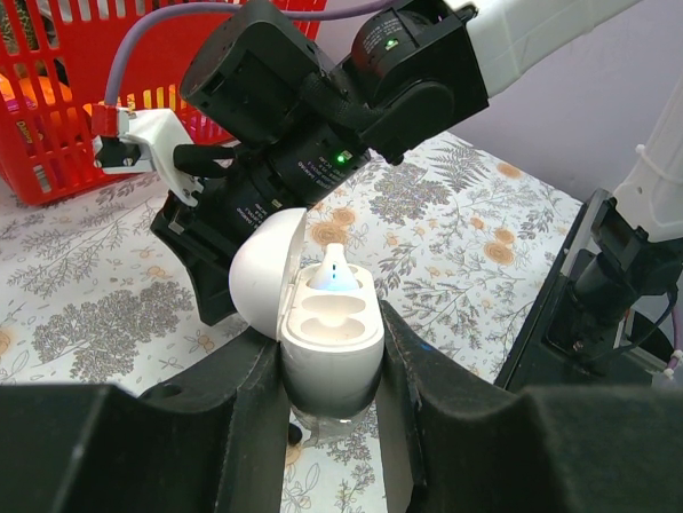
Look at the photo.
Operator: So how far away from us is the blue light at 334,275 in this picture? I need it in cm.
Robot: 12.7cm.
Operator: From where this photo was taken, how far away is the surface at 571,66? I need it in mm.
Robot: 664mm.
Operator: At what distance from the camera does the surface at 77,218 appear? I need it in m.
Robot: 0.465m.
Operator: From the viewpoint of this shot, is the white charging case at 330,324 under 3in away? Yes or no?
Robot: No.
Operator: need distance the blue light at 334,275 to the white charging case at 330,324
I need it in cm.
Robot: 2.5cm.
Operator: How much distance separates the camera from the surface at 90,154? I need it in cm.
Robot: 45.8cm.
